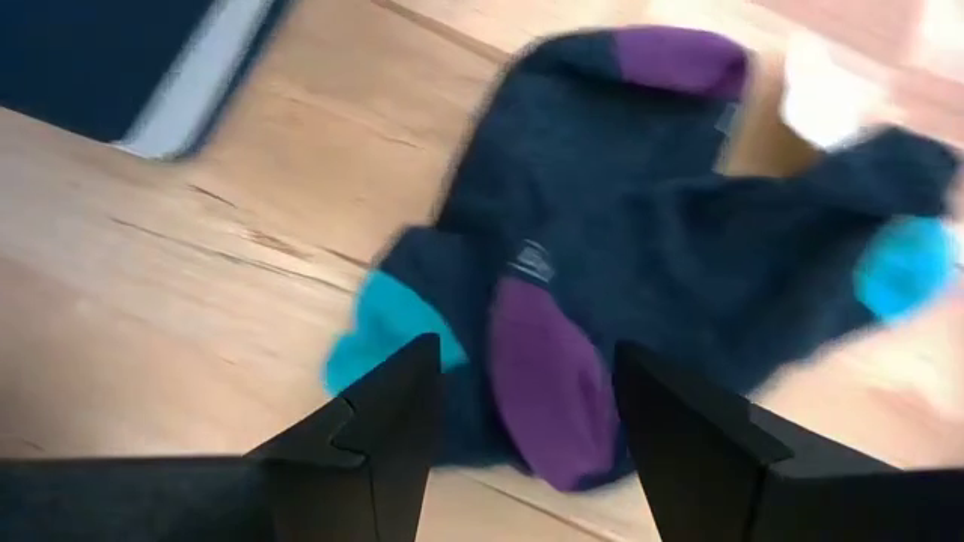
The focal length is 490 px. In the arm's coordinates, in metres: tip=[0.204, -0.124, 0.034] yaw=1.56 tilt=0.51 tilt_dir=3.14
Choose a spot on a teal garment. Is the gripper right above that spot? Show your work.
Teal garment: at (906, 265)
Where the gripper would land: (524, 356)
Gap right in the picture ≈ 0.115 m
Gap up in the picture ≈ 0.027 m
Picture right, in the arm's axes = (cos(yaw), sin(yaw)) = (cos(1.56), sin(1.56)) = (0.011, 1.000)
Picture up, in the arm's axes = (-sin(yaw), cos(yaw)) = (-1.000, 0.011)
Move = gap right × picture right + gap up × picture up = 0.115 × (0.011, 1.000) + 0.027 × (-1.000, 0.011) = (-0.026, 0.115) m
Target = tip + move = (0.204, -0.124) + (-0.026, 0.115) = (0.178, -0.009) m
Length of the move = √((-0.026)² + 0.115²) = 0.118 m
Lined up (within 0.02 m)? 0.118 ≥ 0.02, so no
